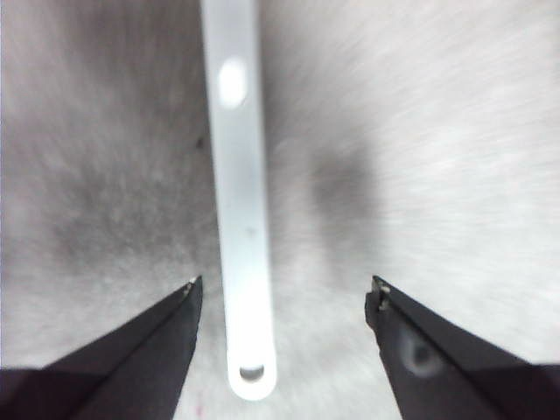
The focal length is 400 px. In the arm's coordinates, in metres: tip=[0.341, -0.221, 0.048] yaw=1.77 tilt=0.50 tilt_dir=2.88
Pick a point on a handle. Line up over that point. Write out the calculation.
Handle: at (241, 220)
Spot straight below the gripper: (271, 283)
Gap right in the picture: about -0.012 m
Gap up in the picture: about 0.025 m
Picture right, in the arm's axes = (cos(yaw), sin(yaw)) = (cos(1.77), sin(1.77)) = (-0.198, 0.980)
Picture up, in the arm's axes = (-sin(yaw), cos(yaw)) = (-0.980, -0.198)
Move = gap right * picture right + gap up * picture up = -0.012 * (-0.198, 0.980) + 0.025 * (-0.980, -0.198) = (-0.022, -0.017) m
Target = tip + move = (0.341, -0.221) + (-0.022, -0.017) = (0.319, -0.238) m
Distance to move = sqrt((-0.022)^2 + (-0.017)^2) = 0.028 m
Lined up to begin with (within 0.02 m)? 0.028 >= 0.02, so no
